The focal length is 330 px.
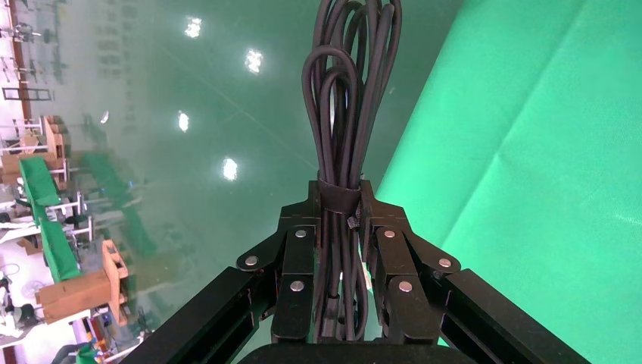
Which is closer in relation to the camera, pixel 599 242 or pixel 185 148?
pixel 599 242

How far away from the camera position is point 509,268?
37.4cm

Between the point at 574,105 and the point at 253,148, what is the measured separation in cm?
51.3

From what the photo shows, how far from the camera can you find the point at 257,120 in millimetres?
632

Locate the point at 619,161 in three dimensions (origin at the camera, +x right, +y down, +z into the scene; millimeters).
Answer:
(266, -21, 291)

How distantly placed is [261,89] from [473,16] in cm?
37.6

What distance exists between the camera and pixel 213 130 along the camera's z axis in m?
0.74

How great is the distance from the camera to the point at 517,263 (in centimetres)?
36.7

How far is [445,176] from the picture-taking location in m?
0.39

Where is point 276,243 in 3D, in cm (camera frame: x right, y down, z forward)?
(-1.6, 2.1, 12.0)

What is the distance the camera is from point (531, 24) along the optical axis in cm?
31.2

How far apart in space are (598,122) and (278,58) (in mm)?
445

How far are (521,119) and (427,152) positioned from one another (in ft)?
0.34

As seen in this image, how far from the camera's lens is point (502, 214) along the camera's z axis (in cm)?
36.6

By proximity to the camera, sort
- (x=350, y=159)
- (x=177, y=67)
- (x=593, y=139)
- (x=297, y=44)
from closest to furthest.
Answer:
(x=350, y=159), (x=593, y=139), (x=297, y=44), (x=177, y=67)

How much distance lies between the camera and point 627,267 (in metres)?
0.30

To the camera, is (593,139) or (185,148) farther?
(185,148)

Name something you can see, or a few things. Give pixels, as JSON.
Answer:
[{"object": "thick black looped data cable", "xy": [344, 92]}]
